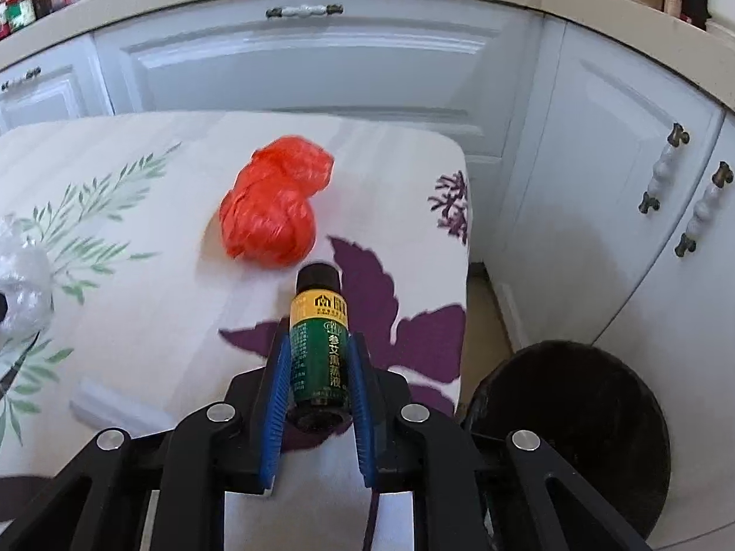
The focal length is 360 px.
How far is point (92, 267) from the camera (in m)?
0.190
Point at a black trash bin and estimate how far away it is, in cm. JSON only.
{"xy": [575, 394], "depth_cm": 33.8}
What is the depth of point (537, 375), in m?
0.339
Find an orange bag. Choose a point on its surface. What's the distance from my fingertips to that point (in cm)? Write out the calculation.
Where the fingertips would meet: at (323, 354), depth ≈ 12.9 cm
Orange bag: at (267, 221), depth ≈ 15.9 cm
Forward = object depth - fingertip depth = 15.9 - 12.9 = 3.0 cm
Right of the fingertips ≈ -2.4 cm
Down from the fingertips ≈ -5.1 cm
Total distance = √(forward² + right² + down²) = √(3.0² + (-2.4)² + (-5.1)²) = 6.4 cm
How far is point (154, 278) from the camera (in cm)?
18.3
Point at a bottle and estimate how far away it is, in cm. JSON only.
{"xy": [320, 311], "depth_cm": 13.3}
